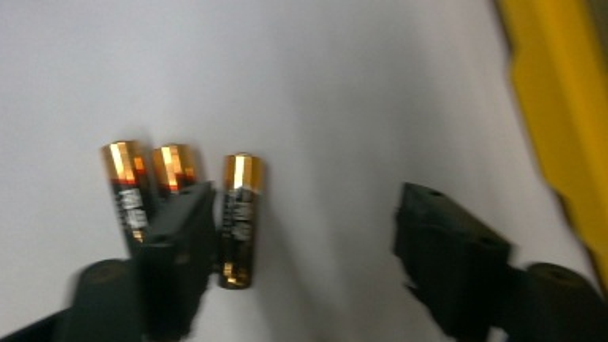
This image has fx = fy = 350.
the black-and-copper cylindrical battery at (243, 184) aperture needed: 1.2cm
the black-and-copper cylindrical battery at (243, 184) len: 5.0cm
